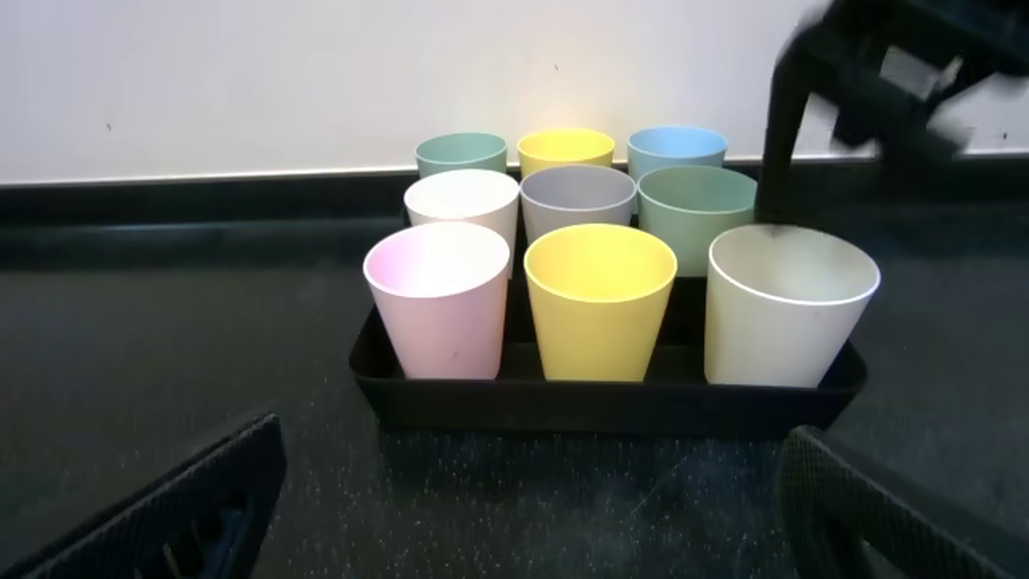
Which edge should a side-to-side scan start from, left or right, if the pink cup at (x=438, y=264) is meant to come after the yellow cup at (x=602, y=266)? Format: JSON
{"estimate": "right"}
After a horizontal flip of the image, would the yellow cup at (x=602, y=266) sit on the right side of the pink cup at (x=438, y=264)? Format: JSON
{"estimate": "no"}
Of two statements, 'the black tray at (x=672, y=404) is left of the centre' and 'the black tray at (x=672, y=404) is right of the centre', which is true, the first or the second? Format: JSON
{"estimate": "the second"}
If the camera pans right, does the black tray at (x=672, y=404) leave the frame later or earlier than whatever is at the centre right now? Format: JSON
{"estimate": "later"}
